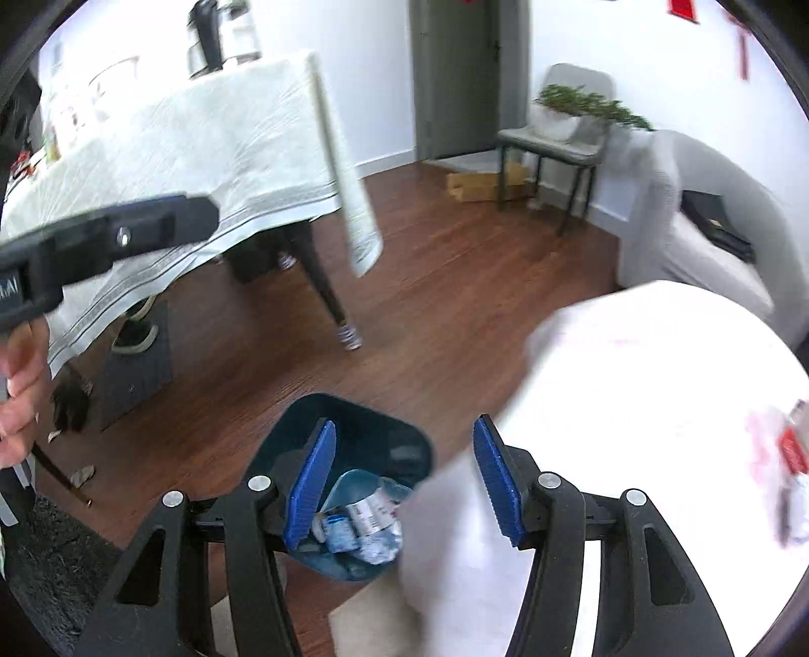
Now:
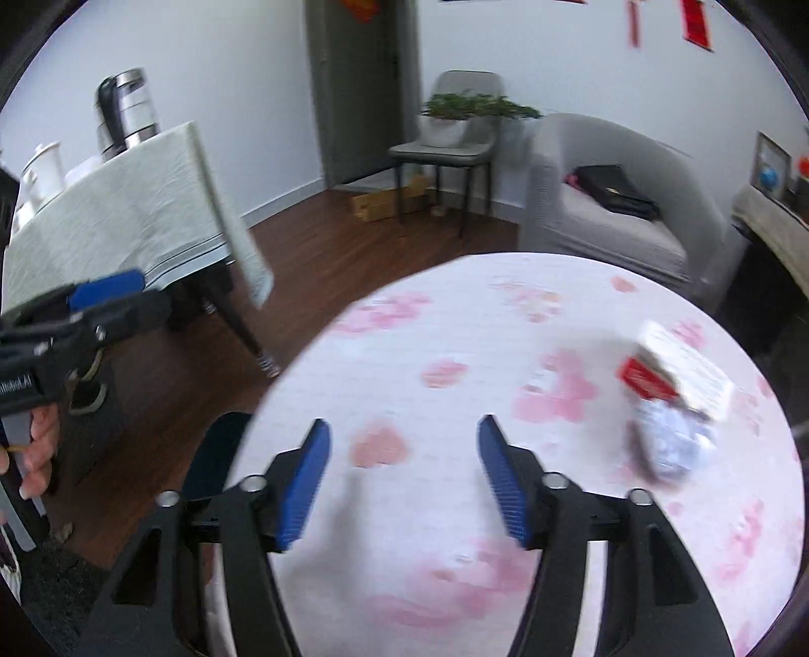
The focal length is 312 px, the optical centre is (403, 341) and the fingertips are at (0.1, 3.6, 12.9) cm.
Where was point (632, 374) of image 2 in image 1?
[787, 444]
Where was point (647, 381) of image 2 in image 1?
[795, 453]
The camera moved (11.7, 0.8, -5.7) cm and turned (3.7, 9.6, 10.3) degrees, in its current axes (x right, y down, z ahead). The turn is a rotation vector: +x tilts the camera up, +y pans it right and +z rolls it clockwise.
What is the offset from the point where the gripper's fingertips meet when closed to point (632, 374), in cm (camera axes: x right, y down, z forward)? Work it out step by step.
In image 1: (787, 444)
Lens distortion: too large to triangulate
Depth by eye ≈ 17.4 cm
Right of the camera ≈ 16.1 cm
Down from the camera ≈ 2.3 cm
From the fingertips = (right, down, depth) - fingertips = (16.1, 2.3, 17.4) - (0.1, 3.6, 12.9) = (16.0, -1.3, 4.5) cm
Is that point where the fingertips would close? no
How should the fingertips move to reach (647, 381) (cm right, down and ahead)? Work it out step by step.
In image 1: (795, 453)
Lens distortion: too large to triangulate
Depth by eye ≈ 16.5 cm
Right of the camera ≈ 16.8 cm
Down from the camera ≈ 2.8 cm
From the fingertips = (right, down, depth) - fingertips = (16.8, 2.8, 16.5) - (0.1, 3.6, 12.9) = (16.7, -0.8, 3.6) cm
Is that point where the fingertips would close? no
